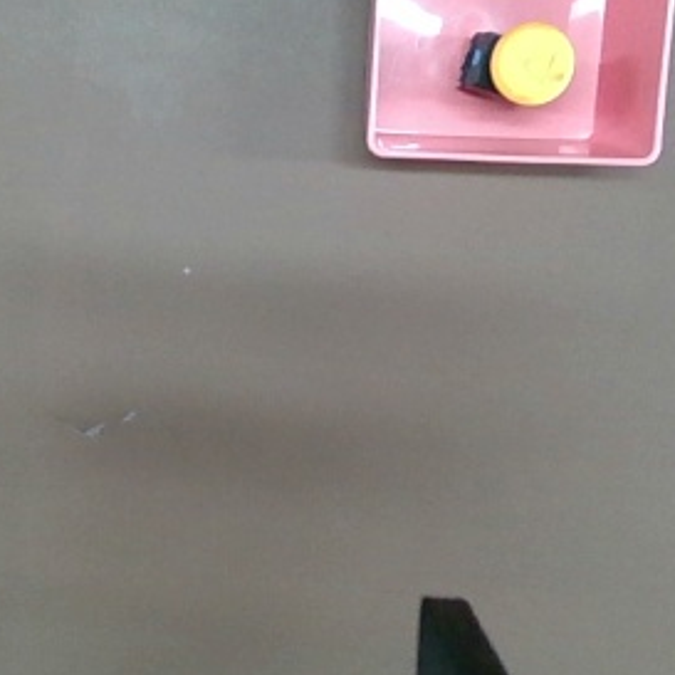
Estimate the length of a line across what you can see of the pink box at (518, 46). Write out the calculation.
True size ≈ 14.8 cm
Edges: (373, 42), (667, 52)
Size in pixels = √((667 - 373)² + (52 - 42)²) = 294 px
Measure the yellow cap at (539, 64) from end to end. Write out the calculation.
True size ≈ 4.0 cm
Edges: (490, 64), (574, 64)
Size in pixels = 574 - 490 = 84 px
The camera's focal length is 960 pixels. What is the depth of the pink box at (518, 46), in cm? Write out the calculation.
Distance from the camera = focal length · true size / size in pixels = 960 · 14.8 / 294 = 48.3 cm
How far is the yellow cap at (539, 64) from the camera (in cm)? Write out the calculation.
Distance from the camera = focal length · true size / size in pixels = 960 · 4.0 / 84 = 45.7 cm
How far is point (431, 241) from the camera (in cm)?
54.7
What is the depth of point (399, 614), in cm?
58.8
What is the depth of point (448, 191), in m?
0.541
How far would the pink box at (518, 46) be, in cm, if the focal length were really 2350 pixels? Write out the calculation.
Distance from the camera = focal length · true size / size in pixels = 2350 · 14.8 / 294 = 118.3 cm
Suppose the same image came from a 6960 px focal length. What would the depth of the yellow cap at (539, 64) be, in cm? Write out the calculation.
Distance from the camera = focal length · true size / size in pixels = 6960 · 4.0 / 84 = 331.4 cm
